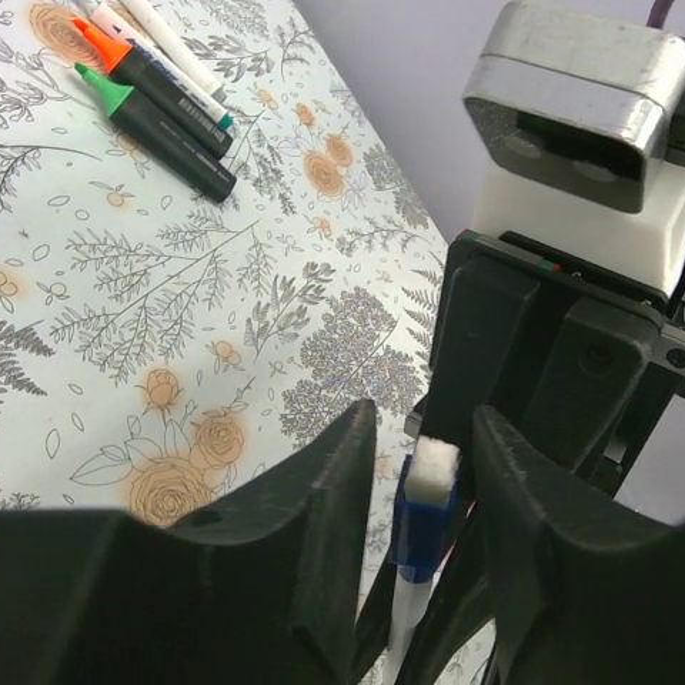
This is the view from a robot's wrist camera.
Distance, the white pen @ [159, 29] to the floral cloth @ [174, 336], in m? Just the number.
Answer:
0.208
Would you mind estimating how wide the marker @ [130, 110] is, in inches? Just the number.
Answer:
0.9
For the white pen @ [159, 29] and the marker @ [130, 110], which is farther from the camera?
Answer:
white pen
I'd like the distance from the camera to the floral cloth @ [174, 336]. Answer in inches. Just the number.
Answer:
11.6
